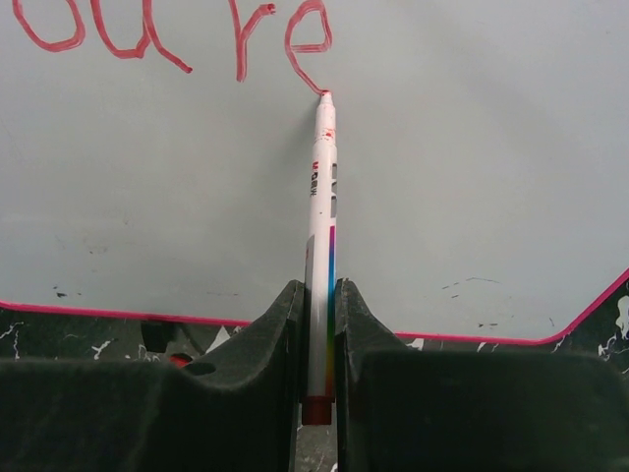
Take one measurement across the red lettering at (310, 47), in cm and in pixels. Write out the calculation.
Real span ≈ 1.7 cm
Edges: (285, 47), (329, 47)
Apparent span = 329 − 285 = 44 px
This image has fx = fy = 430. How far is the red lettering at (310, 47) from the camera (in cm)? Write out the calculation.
Distance from the camera = focal length × real span / apparent span = 430 × 1.7 / 44 = 16.6 cm
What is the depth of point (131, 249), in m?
0.238
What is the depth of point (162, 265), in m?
0.249
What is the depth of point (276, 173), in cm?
20.5
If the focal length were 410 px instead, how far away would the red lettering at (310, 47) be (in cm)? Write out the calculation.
Distance from the camera = focal length × real span / apparent span = 410 × 1.7 / 44 = 15.8 cm
